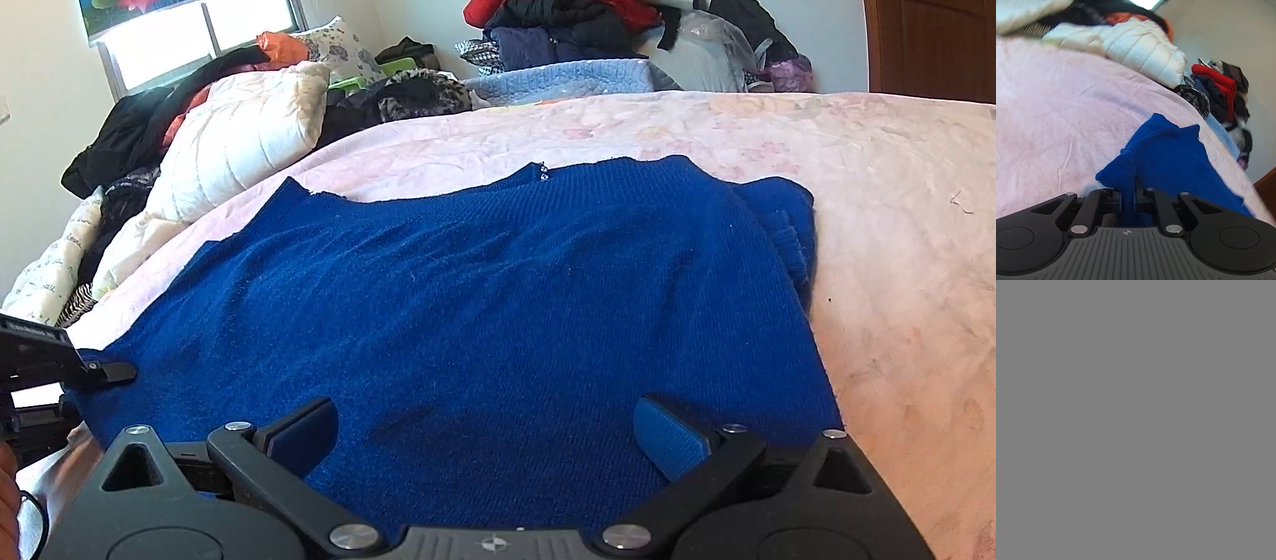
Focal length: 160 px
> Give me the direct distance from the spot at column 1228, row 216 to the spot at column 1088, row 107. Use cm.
19.6
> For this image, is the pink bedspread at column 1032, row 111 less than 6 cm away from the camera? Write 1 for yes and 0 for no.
0
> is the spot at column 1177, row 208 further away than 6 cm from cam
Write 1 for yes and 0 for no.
1
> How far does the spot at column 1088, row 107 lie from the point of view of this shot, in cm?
20.5
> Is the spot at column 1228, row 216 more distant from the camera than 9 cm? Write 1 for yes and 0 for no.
0
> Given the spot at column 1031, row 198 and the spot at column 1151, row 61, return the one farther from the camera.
spot at column 1151, row 61
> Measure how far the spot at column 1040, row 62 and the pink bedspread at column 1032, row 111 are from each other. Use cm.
14.8
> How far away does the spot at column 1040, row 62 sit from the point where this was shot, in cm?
22.3
